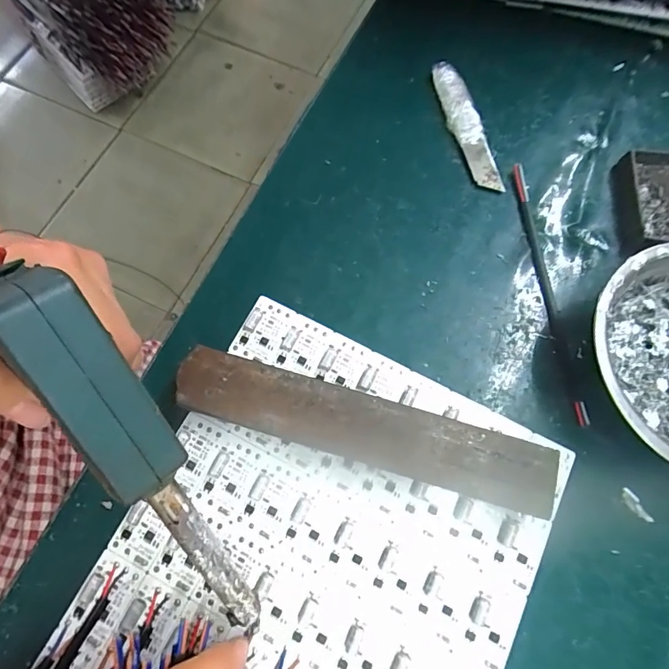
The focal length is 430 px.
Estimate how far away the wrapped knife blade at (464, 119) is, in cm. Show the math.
Edges: (437, 62), (495, 191)
Real span ≈ 9.8 cm
Apparent span = √((495 - 437)² + (191 - 62)²) = 141 px
Depth = focal length × real span / apparent span = 430 × 9.8 / 141 = 29.9 cm
